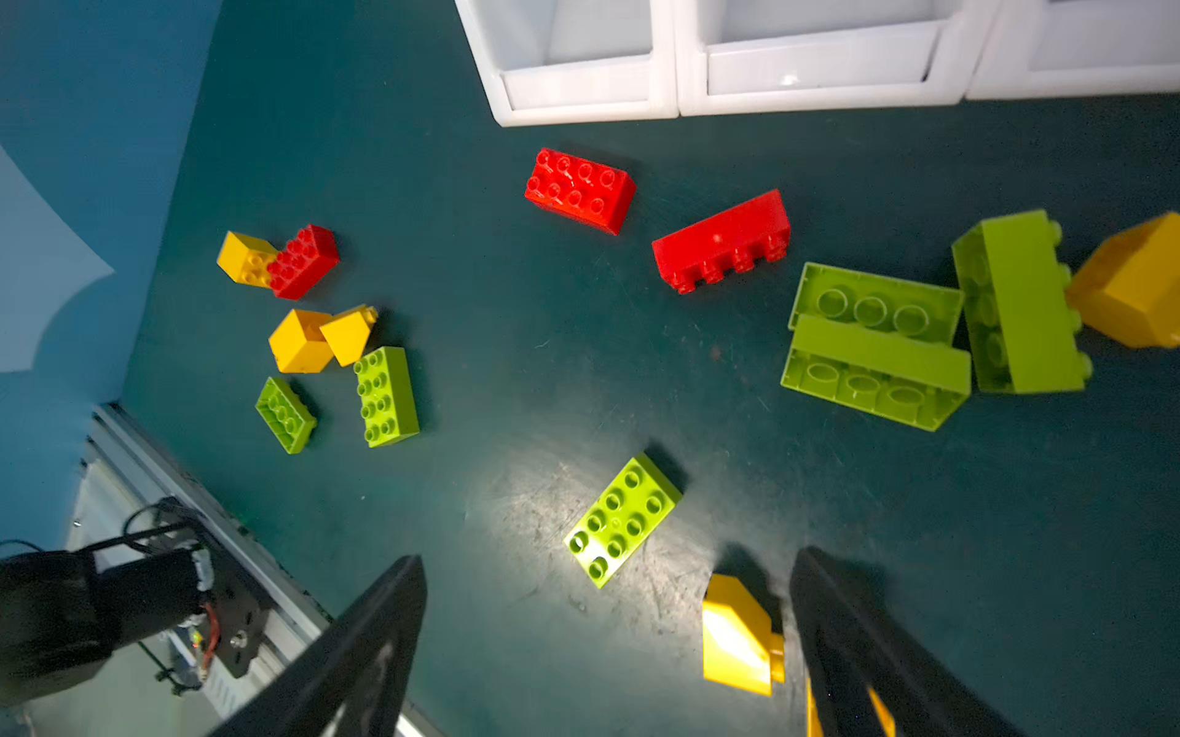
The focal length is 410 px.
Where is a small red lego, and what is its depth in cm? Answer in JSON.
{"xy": [584, 190], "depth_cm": 25.1}
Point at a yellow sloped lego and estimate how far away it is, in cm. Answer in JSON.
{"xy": [300, 349], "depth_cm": 32.6}
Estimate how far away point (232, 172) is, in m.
0.447
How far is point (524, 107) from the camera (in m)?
0.259
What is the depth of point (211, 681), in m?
0.360
